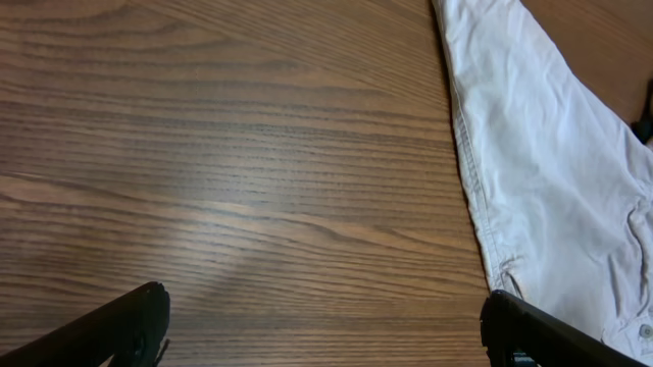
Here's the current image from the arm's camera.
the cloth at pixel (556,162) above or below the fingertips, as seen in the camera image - above
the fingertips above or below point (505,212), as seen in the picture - below
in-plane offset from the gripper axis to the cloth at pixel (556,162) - right by 0.27 m, down by 0.08 m
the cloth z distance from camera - 0.39 m
